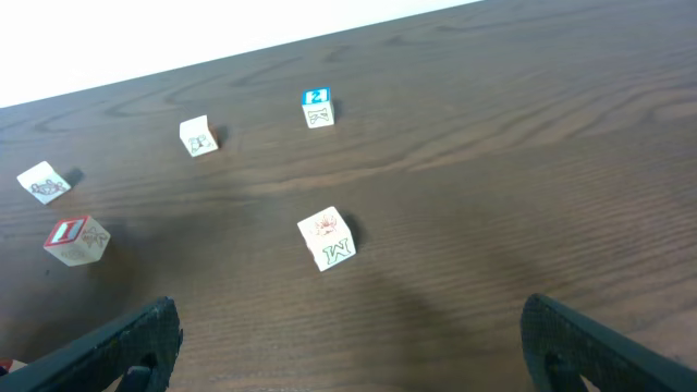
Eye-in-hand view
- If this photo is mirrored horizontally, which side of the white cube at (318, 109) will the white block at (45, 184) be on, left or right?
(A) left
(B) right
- B
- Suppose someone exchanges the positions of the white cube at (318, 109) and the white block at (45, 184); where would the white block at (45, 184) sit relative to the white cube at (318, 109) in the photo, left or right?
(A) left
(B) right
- B
